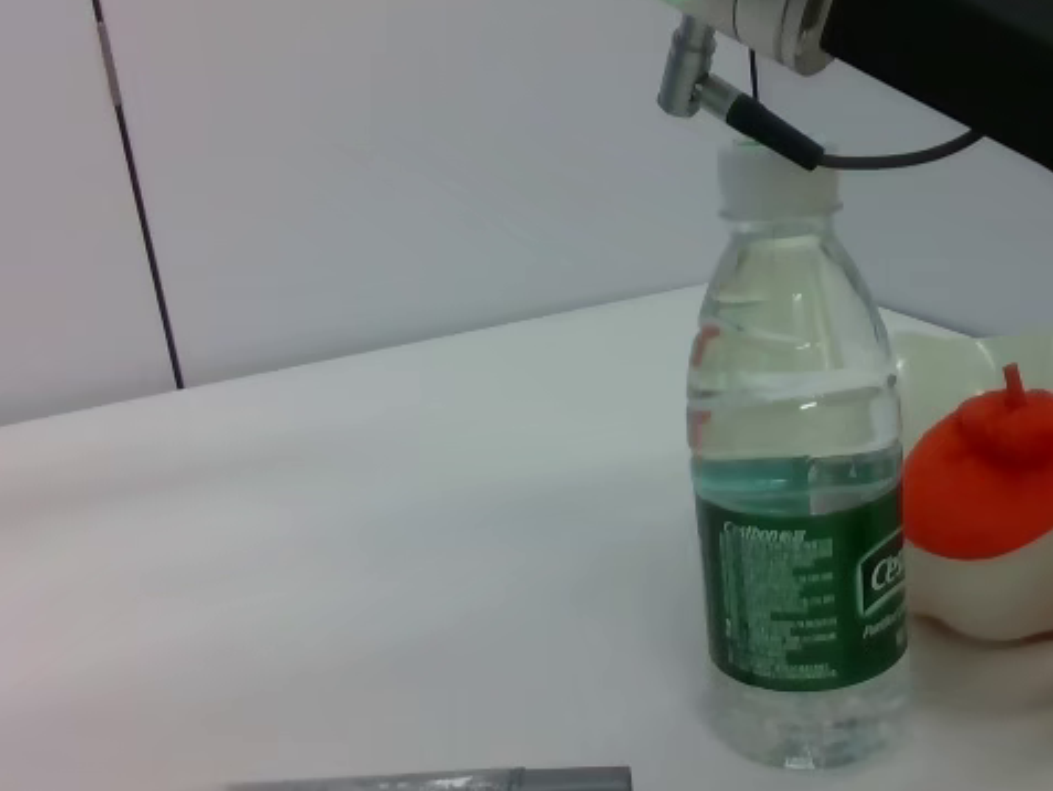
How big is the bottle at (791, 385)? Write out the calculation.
Real size: about 17.1 cm
Opposite edges: (779, 158), (813, 767)
Size in pixels = sqrt((813 - 779)^2 + (767 - 158)^2) = 610 px
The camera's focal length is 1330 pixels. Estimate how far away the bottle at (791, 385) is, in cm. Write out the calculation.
Depth = focal length * real size / size in pixels = 1330 * 17.1 / 610 = 37.3 cm
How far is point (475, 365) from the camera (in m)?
0.80
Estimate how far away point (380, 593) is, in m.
0.52
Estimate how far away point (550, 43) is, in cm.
85.8
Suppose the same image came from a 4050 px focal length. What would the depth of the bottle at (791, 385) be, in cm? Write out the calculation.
Depth = focal length * real size / size in pixels = 4050 * 17.1 / 610 = 113.5 cm
